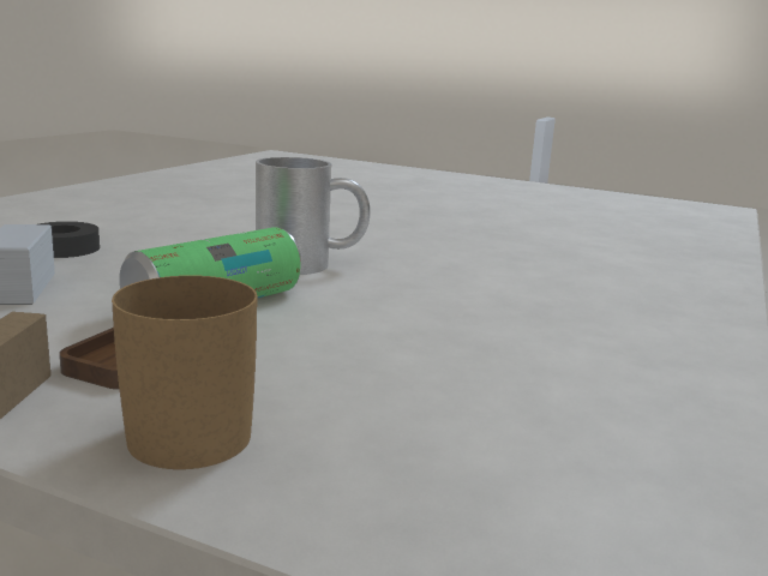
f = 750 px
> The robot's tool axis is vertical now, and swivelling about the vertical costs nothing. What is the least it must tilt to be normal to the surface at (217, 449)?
About 86°.
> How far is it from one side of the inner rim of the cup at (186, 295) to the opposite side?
About 6.6 cm.
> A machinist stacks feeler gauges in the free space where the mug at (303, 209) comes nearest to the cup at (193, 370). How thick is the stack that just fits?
About 26.0 cm.
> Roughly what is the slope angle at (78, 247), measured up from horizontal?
About 90°.
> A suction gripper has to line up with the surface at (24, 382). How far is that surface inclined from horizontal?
About 90°.
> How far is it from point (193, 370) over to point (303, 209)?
About 32.9 cm.
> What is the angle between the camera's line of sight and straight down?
About 72°.
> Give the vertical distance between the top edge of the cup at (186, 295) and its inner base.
About 7.0 cm.
